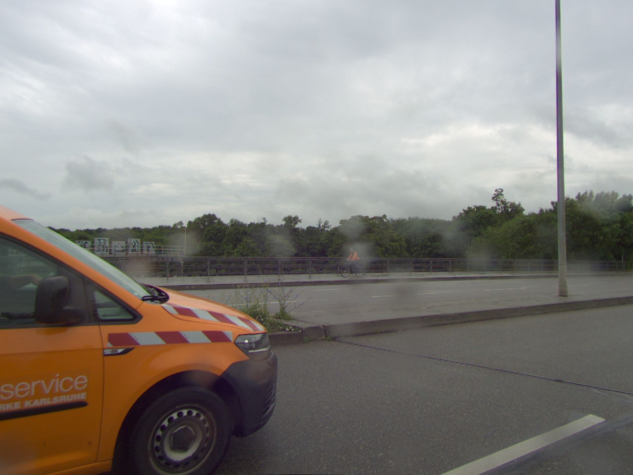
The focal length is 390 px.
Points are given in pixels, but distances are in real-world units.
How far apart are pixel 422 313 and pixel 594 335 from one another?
2.69 meters

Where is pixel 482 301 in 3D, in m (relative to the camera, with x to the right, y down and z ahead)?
(3.63, 1.35, 8.68)

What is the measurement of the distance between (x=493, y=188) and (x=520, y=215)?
75.9 ft

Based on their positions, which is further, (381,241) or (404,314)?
(381,241)

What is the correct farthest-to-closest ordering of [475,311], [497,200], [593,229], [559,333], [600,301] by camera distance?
[497,200] > [593,229] > [600,301] > [475,311] > [559,333]

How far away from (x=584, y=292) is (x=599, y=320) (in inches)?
138

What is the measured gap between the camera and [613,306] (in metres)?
9.95

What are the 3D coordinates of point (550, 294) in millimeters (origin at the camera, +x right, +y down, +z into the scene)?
(6051, 1425, 10309)

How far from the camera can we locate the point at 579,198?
153 feet

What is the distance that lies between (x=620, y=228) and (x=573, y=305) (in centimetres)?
4575

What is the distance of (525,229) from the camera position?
150 feet

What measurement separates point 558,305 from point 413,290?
4.82 meters

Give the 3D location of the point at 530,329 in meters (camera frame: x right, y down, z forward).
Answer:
(3.63, 1.51, 6.77)

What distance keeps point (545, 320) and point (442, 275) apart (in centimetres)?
1845

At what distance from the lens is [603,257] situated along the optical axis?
4704cm

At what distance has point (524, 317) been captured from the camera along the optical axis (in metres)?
7.91

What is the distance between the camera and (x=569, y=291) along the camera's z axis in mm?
11122

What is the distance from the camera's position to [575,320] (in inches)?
313

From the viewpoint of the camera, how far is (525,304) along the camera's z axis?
30.2ft

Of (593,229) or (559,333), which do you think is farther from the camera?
(593,229)

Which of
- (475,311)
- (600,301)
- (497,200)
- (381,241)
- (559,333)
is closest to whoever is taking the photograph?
(559,333)

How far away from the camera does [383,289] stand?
13841 mm

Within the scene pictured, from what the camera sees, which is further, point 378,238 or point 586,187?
point 378,238
